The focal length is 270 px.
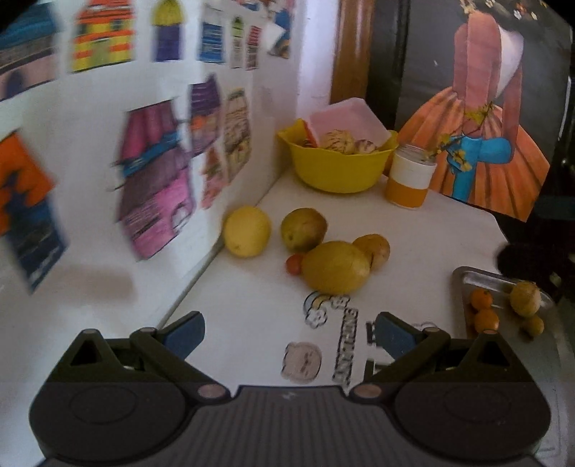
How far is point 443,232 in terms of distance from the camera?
0.397m

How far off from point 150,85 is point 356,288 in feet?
0.816

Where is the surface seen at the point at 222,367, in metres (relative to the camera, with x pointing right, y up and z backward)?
(-0.055, -0.098, -0.201)

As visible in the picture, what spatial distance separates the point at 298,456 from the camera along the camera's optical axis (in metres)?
0.039

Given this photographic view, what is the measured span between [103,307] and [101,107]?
0.406 feet

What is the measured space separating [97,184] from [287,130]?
39.7 centimetres

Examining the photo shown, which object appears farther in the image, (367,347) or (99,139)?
(367,347)

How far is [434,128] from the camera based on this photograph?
2.092ft

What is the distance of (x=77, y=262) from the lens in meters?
0.121

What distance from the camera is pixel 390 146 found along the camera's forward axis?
0.423 meters

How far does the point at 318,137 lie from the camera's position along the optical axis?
15.20 inches

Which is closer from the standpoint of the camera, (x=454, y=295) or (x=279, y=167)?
(x=454, y=295)

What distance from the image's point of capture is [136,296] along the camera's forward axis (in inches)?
6.83

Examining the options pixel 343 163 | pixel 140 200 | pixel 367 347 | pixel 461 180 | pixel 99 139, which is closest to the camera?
pixel 99 139

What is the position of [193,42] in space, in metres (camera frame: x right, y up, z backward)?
(-0.071, 0.152, -0.144)

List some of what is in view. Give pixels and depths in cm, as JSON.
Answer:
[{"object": "yellow lemon", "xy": [246, 231], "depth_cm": 28.9}, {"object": "large yellow fruit", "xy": [336, 268], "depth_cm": 25.1}, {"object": "metal tray", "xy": [467, 276], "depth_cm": 30.0}, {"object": "yellow bowl", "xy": [336, 168], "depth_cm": 39.5}, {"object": "white table", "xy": [413, 230], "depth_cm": 39.2}, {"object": "greenish-red fruit", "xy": [304, 230], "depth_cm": 29.7}]

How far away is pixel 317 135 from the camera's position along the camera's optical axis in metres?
0.385

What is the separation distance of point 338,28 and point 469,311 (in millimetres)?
550
